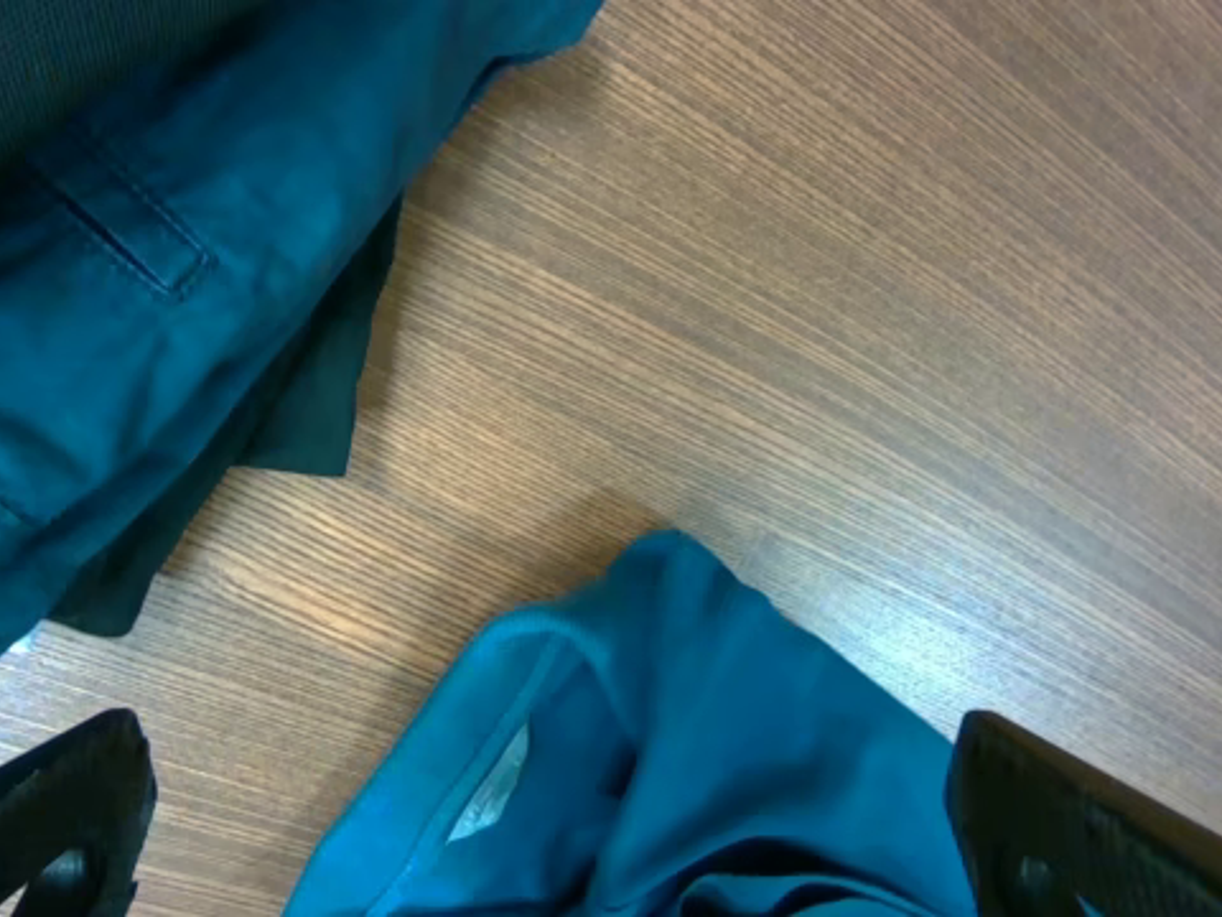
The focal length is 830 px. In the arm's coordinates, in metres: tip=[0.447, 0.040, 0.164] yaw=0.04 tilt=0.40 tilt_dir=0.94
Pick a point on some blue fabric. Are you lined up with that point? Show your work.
Blue fabric: pixel (726, 790)
Going straight down, the gripper lands at: (414, 485)
Offset right in the image ≈ 0.086 m
Offset up in the image ≈ -0.085 m
Image right, in the arm's axes = (cos(yaw), sin(yaw)) = (cos(0.04), sin(0.04)) = (0.999, 0.040)
Image up, in the arm's axes = (-sin(yaw), cos(yaw)) = (-0.040, 0.999)
Move = offset right · image right + offset up · image up = 0.086 · (0.999, 0.040) + (-0.085) · (-0.040, 0.999) = (0.089, -0.081) m
Target = tip + move = (0.447, 0.040) + (0.089, -0.081) = (0.536, -0.041) m
Length of the move = √(0.089² + (-0.081)²) = 0.120 m
Lined up (within 0.02 m)? 0.120 ≥ 0.02, so no
